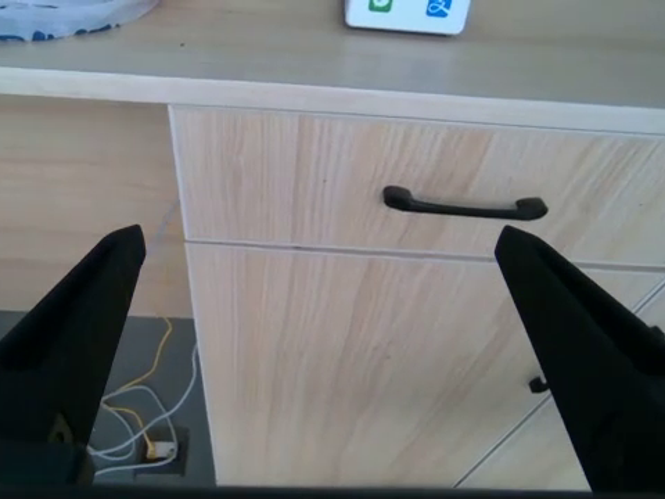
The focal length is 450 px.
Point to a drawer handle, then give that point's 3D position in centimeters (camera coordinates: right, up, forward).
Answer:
(466, 208), at (10.1, 3.0, 37.0)

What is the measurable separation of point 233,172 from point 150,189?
0.681 meters

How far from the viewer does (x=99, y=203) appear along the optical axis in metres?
0.980

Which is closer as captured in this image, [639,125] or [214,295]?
[639,125]

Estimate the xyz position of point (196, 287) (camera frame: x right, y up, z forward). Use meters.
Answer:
(-0.131, -0.038, 0.444)

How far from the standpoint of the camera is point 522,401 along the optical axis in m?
0.629

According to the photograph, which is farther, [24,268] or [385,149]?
[24,268]

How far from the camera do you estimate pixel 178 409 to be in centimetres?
109.9

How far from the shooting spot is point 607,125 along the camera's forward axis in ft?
1.122

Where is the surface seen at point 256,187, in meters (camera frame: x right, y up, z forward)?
(-0.058, 0.047, 0.363)

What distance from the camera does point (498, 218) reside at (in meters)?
0.377

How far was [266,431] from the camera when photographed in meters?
0.686

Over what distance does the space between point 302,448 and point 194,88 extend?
1.980ft

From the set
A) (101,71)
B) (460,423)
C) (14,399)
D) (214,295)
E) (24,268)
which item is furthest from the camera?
(24,268)

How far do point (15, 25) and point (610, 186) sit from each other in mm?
445

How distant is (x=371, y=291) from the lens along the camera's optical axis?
0.459 metres

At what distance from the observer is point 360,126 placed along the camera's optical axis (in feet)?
1.087

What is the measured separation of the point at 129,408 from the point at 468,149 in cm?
104.5
